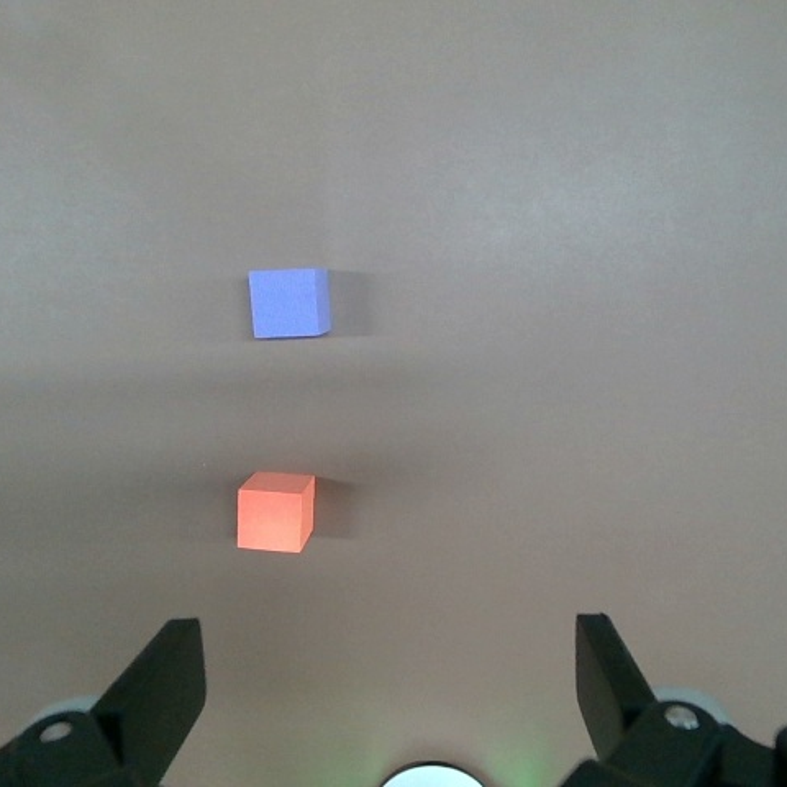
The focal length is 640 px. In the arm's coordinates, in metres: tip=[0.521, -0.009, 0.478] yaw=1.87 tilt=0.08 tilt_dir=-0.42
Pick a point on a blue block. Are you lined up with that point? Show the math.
Blue block: at (287, 299)
Spot straight below the gripper: (440, 373)
Offset right in the picture ~ -0.134 m
Offset up in the picture ~ 0.076 m
Picture right, in the arm's axes = (cos(yaw), sin(yaw)) = (cos(1.87), sin(1.87)) = (-0.295, 0.956)
Picture up, in the arm's axes = (-sin(yaw), cos(yaw)) = (-0.956, -0.295)
Move = offset right * picture right + offset up * picture up = -0.134 * (-0.295, 0.956) + 0.076 * (-0.956, -0.295) = (-0.033, -0.151) m
Target = tip + move = (0.521, -0.009) + (-0.033, -0.151) = (0.488, -0.160) m
Length of the move = sqrt((-0.033)**2 + (-0.151)**2) = 0.155 m
Lined up (within 0.02 m)? 0.155 >= 0.02, so no
